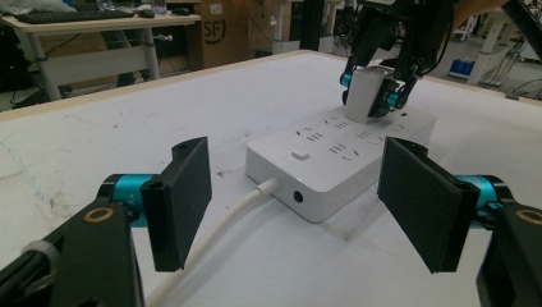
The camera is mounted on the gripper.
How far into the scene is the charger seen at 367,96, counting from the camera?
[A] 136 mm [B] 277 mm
B
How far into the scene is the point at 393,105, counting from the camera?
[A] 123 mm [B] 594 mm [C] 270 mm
C
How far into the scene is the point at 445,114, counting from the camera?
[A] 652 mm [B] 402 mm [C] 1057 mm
B
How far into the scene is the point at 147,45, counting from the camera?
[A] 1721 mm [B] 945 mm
A
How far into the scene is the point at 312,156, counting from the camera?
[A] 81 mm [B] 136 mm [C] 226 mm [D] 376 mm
C
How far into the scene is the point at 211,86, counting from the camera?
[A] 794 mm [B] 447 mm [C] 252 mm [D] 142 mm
B
